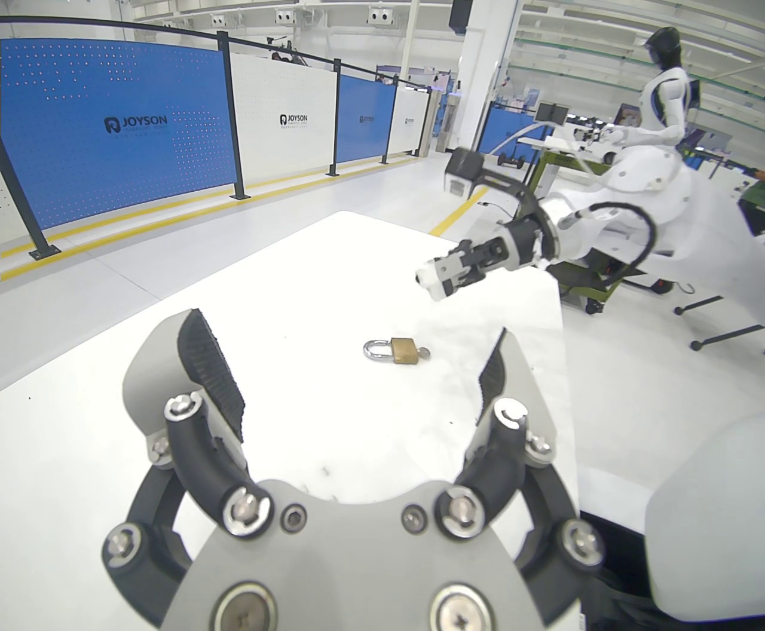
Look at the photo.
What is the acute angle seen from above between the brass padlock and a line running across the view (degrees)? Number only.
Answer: 1
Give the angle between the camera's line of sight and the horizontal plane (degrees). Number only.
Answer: 38
